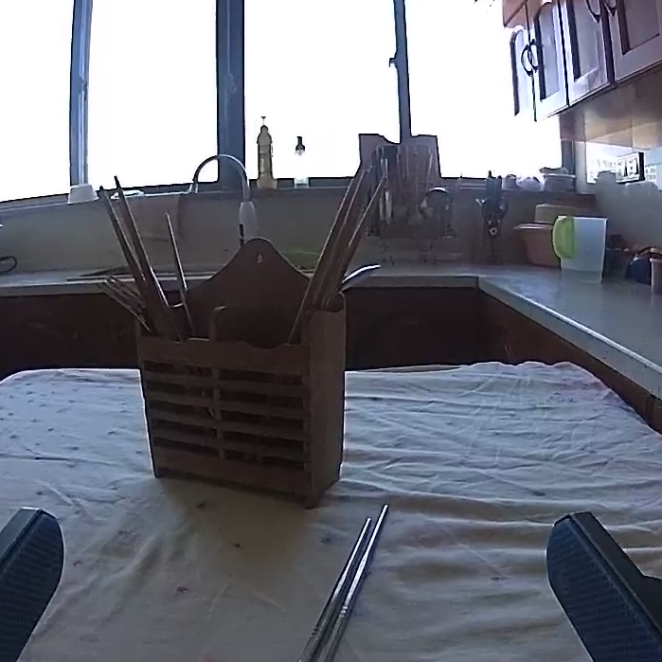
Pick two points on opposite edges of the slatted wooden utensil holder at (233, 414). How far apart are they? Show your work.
Real size ~ 15.6 cm
Opposite edges: (147, 425), (344, 398)
Size in the image = sqrt((344 - 147)**2 + (425 - 398)**2) = 199 px
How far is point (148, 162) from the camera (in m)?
2.205
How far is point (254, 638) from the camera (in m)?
0.263
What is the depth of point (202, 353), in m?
0.415
